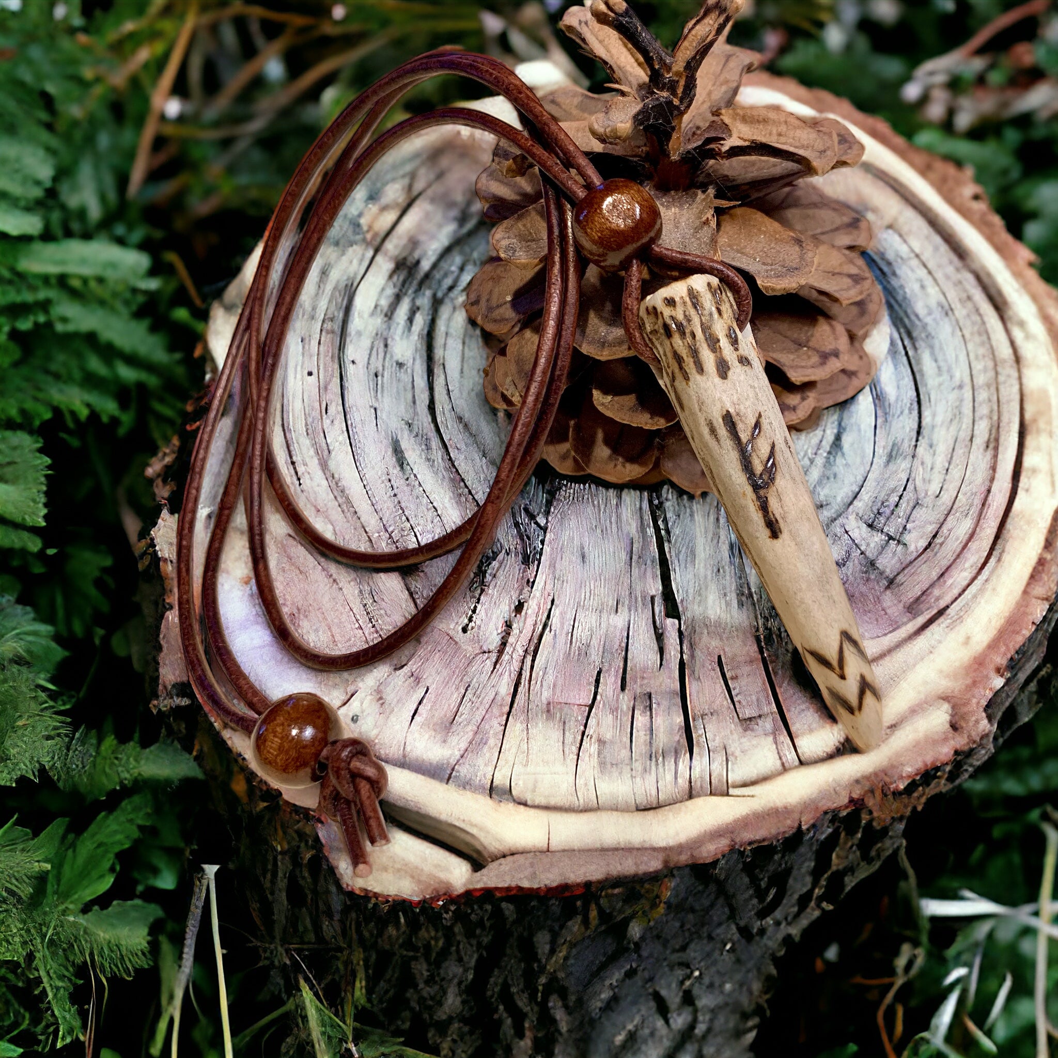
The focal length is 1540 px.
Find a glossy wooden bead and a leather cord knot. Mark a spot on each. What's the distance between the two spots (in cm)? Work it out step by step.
Glossy wooden bead: pixel (616, 223), depth ~ 20.3 cm
Leather cord knot: pixel (355, 797), depth ~ 20.2 cm
Difference across the image ~ 8.3 cm
Depth difference = 20.3 - 20.2 = 0.1 cm
Straight-line distance = sqrt(difference across the image**2 + depth difference**2) = sqrt(8.3**2 + 0.1**2) = 8.3 cm
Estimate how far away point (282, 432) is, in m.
0.242
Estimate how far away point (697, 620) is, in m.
0.230
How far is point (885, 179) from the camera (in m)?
0.275
